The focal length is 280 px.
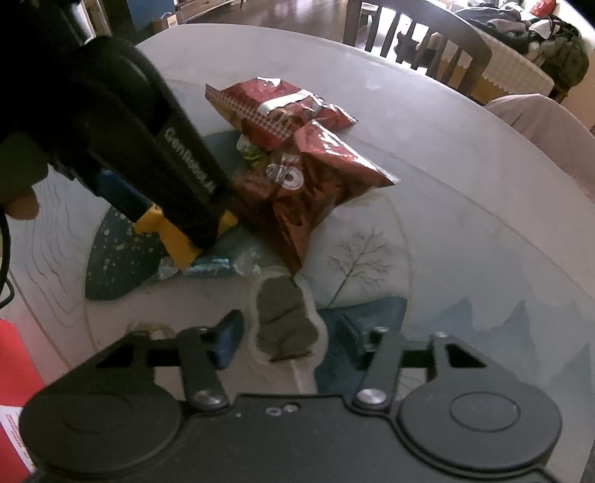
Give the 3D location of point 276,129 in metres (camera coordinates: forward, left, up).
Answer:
(0.184, 0.011, 0.089)

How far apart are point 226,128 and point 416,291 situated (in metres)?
0.210

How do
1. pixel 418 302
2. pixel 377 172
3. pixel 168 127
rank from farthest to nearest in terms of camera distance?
pixel 418 302 → pixel 377 172 → pixel 168 127

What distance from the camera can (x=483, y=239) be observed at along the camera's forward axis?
0.631ft

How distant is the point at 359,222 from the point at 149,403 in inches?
6.92

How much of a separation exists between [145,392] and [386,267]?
0.165m

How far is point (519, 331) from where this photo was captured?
0.162 meters

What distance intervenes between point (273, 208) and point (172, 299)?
92 mm

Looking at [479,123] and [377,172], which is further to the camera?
[479,123]

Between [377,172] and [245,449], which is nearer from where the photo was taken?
[245,449]

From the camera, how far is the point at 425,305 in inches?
6.78

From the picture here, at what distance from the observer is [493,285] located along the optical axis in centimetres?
17.7

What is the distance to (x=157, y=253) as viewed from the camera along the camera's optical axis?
184 mm

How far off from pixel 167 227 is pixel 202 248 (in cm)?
2.6

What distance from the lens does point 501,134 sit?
25.0 cm

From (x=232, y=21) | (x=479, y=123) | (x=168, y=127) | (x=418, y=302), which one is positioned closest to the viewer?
(x=168, y=127)

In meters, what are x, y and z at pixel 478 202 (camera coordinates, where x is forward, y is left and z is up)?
(0.207, -0.169, 0.046)

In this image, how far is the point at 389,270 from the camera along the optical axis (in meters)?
0.182

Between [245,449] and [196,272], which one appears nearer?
[245,449]

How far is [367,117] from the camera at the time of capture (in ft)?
0.789

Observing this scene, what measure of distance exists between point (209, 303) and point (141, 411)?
4.99 inches

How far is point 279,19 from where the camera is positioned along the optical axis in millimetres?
1943

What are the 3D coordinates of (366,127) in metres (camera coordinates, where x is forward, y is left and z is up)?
(0.235, -0.071, 0.118)
